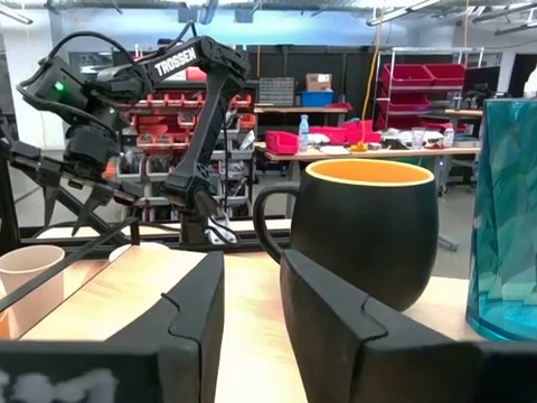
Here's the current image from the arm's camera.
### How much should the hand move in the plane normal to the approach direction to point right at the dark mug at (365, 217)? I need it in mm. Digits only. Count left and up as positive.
-81, -32

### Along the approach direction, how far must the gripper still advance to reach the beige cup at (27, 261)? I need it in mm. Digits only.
317

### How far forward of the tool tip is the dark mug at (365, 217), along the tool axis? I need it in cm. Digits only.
11.1

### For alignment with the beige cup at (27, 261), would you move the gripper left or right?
left

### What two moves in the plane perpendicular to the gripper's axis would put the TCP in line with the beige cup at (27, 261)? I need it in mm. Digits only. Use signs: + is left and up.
259, -182

